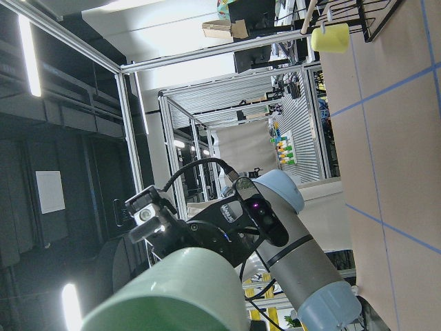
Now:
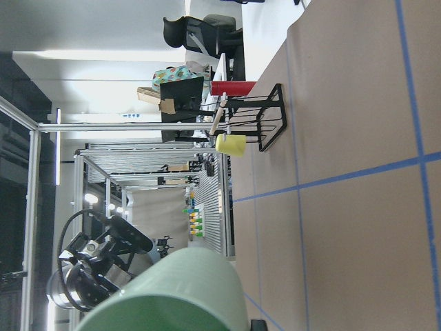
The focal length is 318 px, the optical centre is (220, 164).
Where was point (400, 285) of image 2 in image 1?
out of view
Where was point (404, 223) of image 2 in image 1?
out of view
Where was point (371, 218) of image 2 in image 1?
out of view
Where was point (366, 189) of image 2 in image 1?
out of view
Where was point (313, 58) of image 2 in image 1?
out of view
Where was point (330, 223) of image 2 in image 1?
out of view
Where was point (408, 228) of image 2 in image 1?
out of view
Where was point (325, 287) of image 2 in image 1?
out of view
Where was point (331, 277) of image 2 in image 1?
out of view
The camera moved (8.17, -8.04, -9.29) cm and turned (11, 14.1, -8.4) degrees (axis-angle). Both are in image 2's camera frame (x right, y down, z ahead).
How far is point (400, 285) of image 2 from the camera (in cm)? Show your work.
In image 1: out of view, so can't triangulate
Estimated depth ≈ 41.7 cm
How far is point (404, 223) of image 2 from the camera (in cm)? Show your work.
In image 1: out of view, so can't triangulate
Estimated depth ≈ 41.0 cm
